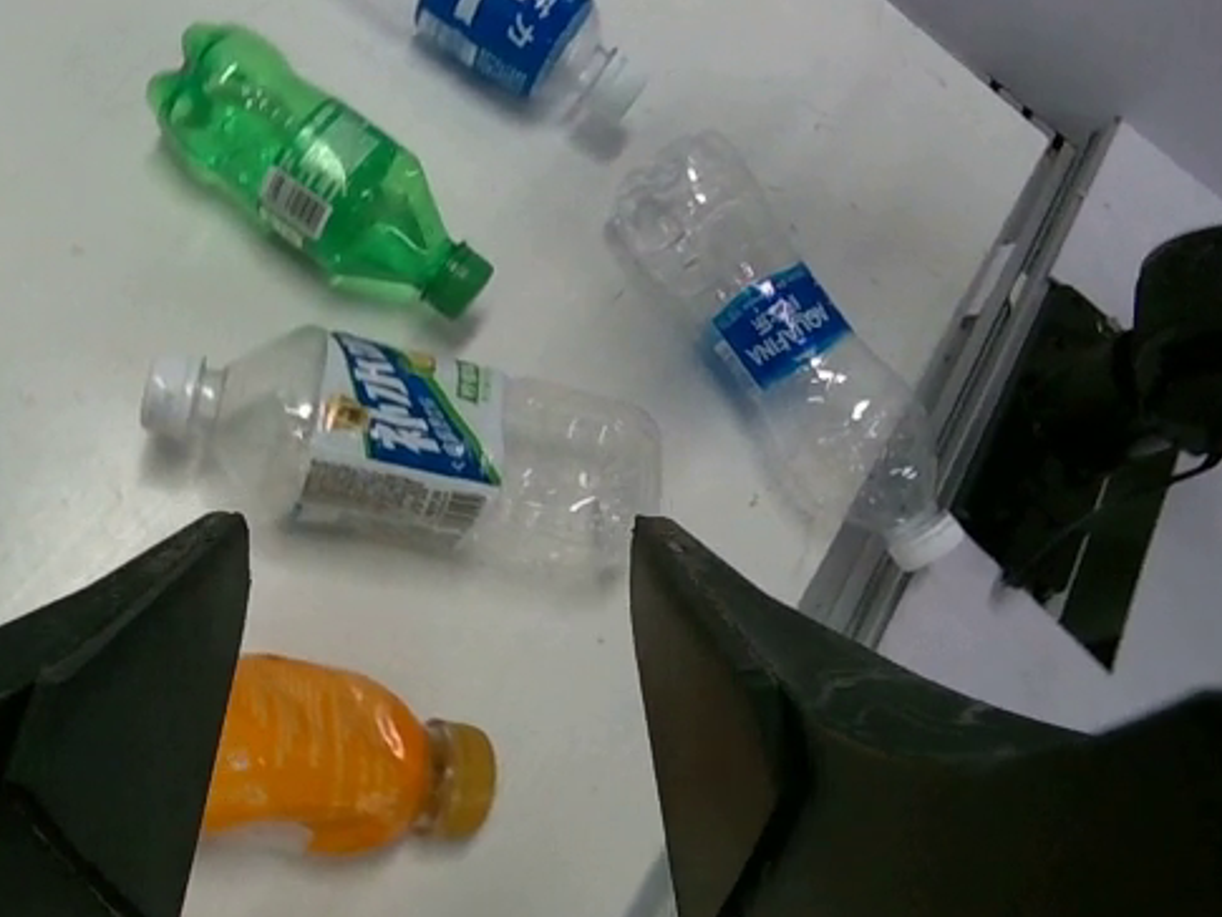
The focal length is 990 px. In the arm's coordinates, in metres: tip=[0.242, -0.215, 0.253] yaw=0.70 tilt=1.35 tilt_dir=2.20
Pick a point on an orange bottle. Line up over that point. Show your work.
Orange bottle: at (323, 751)
Where the gripper would land: (264, 724)
Offset right in the picture ≈ 0.020 m
Offset up in the picture ≈ -0.006 m
Picture right, in the arm's axes = (cos(yaw), sin(yaw)) = (cos(0.70), sin(0.70)) = (0.765, 0.644)
Picture up, in the arm's axes = (-sin(yaw), cos(yaw)) = (-0.644, 0.765)
Move = offset right · picture right + offset up · picture up = 0.020 · (0.765, 0.644) + (-0.006) · (-0.644, 0.765) = (0.019, 0.008) m
New position = tip + move = (0.242, -0.215) + (0.019, 0.008) = (0.261, -0.207) m
Distance to move = √(0.019² + 0.008²) = 0.021 m
Lined up already (within 0.02 m)? 0.021 ≥ 0.02, so no
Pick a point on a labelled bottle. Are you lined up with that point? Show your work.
Labelled bottle: at (845, 432)
Where the gripper would land: (264, 724)
Offset right in the picture ≈ 0.251 m
Offset up in the picture ≈ 0.147 m
Picture right, in the arm's axes = (cos(yaw), sin(yaw)) = (cos(0.70), sin(0.70)) = (0.765, 0.644)
Picture up, in the arm's axes = (-sin(yaw), cos(yaw)) = (-0.644, 0.765)
Move = offset right · picture right + offset up · picture up = 0.251 · (0.765, 0.644) + 0.147 · (-0.644, 0.765) = (0.097, 0.274) m
New position = tip + move = (0.242, -0.215) + (0.097, 0.274) = (0.339, 0.059) m
Distance to move = √(0.097² + 0.274²) = 0.291 m
Lined up (within 0.02 m)? 0.291 ≥ 0.02, so no
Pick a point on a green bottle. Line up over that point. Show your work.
Green bottle: at (318, 177)
Where the gripper would land: (264, 724)
Offset right in the picture ≈ 0.001 m
Offset up in the picture ≈ 0.214 m
Picture right, in the arm's axes = (cos(yaw), sin(yaw)) = (cos(0.70), sin(0.70)) = (0.765, 0.644)
Picture up, in the arm's axes = (-sin(yaw), cos(yaw)) = (-0.644, 0.765)
Move = offset right · picture right + offset up · picture up = 0.001 · (0.765, 0.644) + 0.214 · (-0.644, 0.765) = (-0.137, 0.164) m
New position = tip + move = (0.242, -0.215) + (-0.137, 0.164) = (0.105, -0.051) m
Distance to move = √((-0.137)² + 0.164²) = 0.214 m
Lined up already (within 0.02 m)? 0.214 ≥ 0.02, so no
